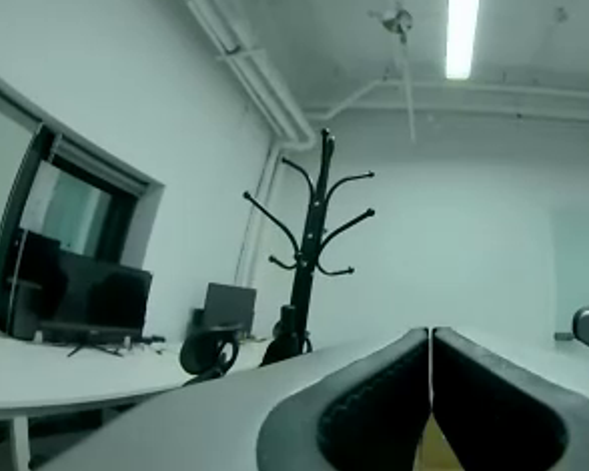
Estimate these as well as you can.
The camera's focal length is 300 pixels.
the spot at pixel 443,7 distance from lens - 2.0 meters
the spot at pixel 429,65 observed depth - 2.7 meters
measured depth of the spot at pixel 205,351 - 1.2 meters
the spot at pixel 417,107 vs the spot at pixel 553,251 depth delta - 0.8 meters
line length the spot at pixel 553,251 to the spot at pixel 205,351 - 3.1 meters
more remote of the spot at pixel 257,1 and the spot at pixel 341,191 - the spot at pixel 341,191
